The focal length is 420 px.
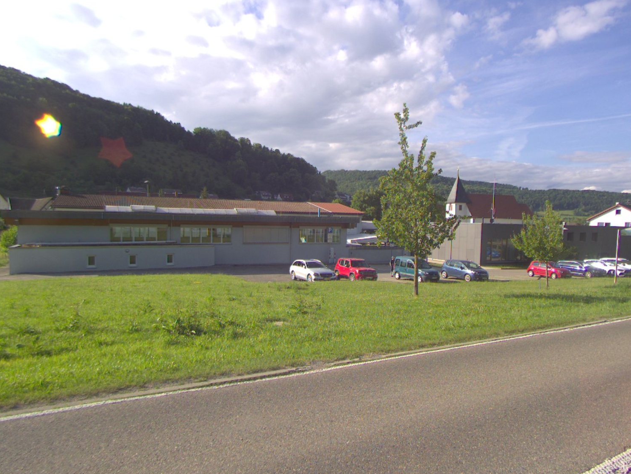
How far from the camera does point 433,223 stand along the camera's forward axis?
1572cm

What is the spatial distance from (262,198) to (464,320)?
200 feet

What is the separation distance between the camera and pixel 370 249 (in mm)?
48376

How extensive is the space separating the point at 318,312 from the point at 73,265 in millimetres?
29713

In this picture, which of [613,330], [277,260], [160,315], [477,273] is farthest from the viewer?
[277,260]

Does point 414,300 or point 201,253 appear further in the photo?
point 201,253

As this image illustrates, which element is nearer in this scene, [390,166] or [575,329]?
[575,329]

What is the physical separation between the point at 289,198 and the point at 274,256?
1152 inches

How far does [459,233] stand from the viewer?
177 ft

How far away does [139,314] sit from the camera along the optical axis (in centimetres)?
955

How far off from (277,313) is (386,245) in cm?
4074

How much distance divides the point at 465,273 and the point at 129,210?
28.5 metres

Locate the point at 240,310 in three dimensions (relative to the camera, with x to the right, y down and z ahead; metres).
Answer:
(-1.81, 1.71, 10.00)

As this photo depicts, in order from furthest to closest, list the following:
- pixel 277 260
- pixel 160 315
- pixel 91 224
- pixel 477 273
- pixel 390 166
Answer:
pixel 277 260, pixel 91 224, pixel 477 273, pixel 390 166, pixel 160 315

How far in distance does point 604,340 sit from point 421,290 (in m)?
10.8

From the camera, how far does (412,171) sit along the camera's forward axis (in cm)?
1663

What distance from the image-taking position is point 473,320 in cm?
841

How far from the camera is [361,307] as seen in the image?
38.8 ft

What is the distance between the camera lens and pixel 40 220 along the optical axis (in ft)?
111

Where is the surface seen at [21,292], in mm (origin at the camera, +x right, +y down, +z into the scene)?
(-10962, 1997, 15132)

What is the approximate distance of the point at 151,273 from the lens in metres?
27.9

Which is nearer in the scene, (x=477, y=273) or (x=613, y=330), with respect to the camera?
(x=613, y=330)

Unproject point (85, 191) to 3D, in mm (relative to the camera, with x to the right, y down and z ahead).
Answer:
(-32122, -6143, 57180)
